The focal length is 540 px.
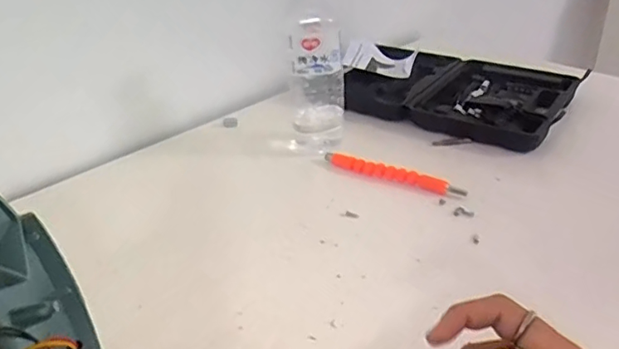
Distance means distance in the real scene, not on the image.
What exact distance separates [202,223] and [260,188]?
0.259 feet

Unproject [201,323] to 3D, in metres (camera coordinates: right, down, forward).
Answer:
(-0.088, 0.121, 0.438)

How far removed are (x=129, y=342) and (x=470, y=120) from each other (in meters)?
0.451

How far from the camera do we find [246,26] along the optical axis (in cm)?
61.9

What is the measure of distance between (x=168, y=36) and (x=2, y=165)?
249 mm

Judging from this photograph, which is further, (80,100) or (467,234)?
(80,100)

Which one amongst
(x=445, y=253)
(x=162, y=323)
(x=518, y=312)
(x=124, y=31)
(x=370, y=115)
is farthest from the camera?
(x=370, y=115)

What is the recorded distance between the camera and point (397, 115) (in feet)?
2.242

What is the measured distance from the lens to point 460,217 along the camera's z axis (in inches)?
20.85

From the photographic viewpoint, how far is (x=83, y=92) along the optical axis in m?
0.659

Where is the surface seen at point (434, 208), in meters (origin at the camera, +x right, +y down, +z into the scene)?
(0.127, 0.035, 0.547)

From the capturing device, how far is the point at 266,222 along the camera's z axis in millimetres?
547

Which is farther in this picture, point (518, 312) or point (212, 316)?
point (212, 316)

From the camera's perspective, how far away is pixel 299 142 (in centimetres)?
66.2

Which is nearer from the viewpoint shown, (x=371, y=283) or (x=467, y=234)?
(x=371, y=283)

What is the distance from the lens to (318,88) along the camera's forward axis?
2.089 feet

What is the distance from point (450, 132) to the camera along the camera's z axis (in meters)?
0.658

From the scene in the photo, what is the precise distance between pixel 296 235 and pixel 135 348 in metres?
0.181

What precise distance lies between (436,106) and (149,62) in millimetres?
363

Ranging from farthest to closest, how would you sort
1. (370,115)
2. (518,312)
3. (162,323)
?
(370,115) > (162,323) > (518,312)

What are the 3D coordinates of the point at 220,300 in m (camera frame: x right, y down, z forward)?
(-0.076, 0.107, 0.461)

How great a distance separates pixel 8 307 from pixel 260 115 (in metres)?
0.470

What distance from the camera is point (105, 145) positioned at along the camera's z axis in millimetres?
687
